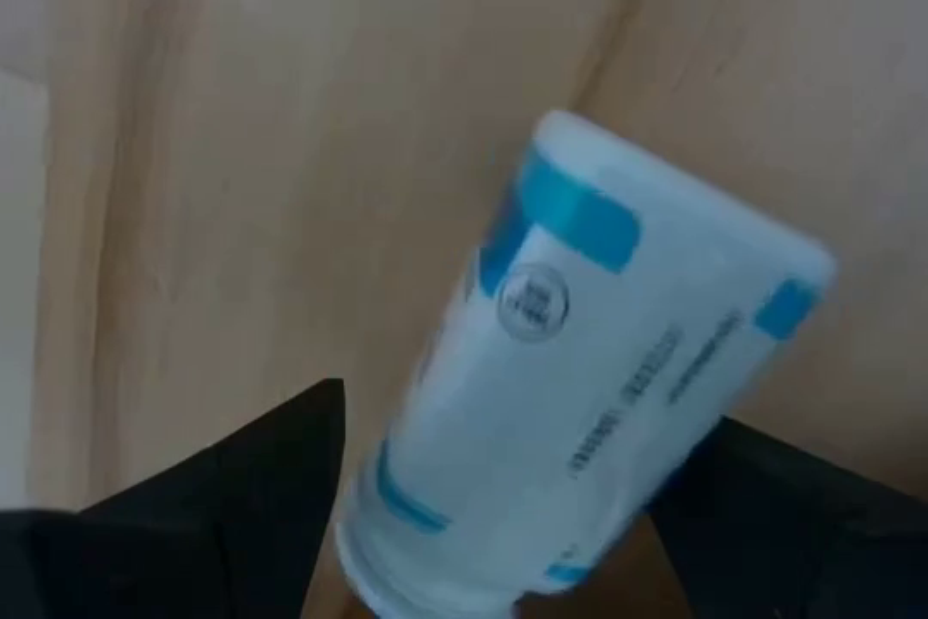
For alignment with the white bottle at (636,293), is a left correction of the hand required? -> nope
